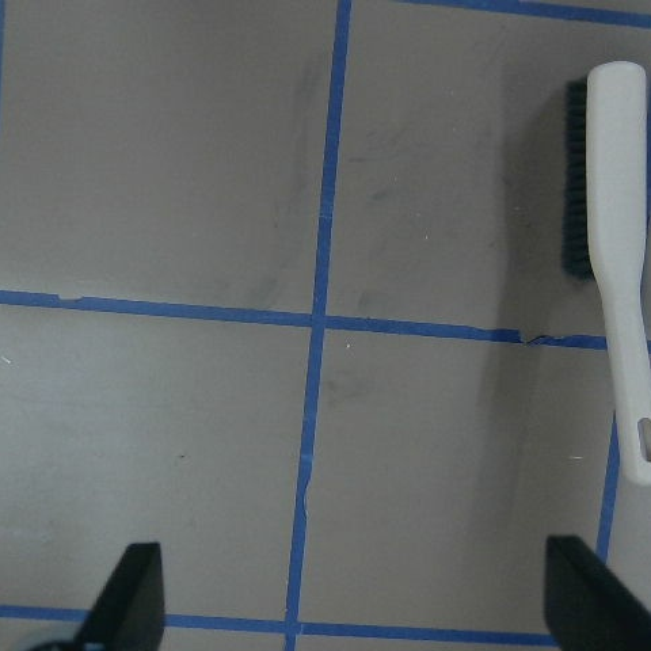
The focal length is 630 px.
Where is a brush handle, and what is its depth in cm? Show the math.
Location: (616, 84)
Opposite edges: (612, 63), (632, 480)
Span in the image = √((632 - 612)² + (480 - 63)²) = 417 px
Real span ≈ 27.1 cm
Depth = focal length × real span / span in the image = 630 × 27.1 / 417 = 40.9 cm
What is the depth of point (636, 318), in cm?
41.2
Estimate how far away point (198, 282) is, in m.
0.461
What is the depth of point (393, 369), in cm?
47.2
